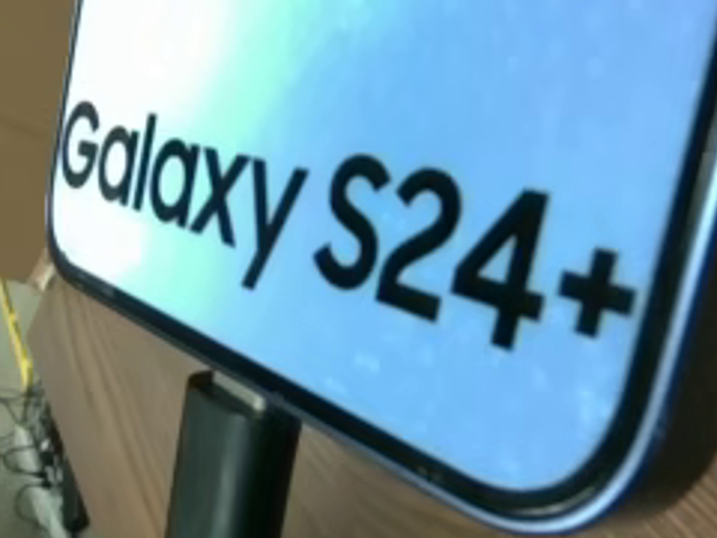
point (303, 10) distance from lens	7.5 cm.
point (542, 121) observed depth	6.0 cm.
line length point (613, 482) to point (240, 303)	3.3 cm.
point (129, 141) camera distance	8.8 cm.
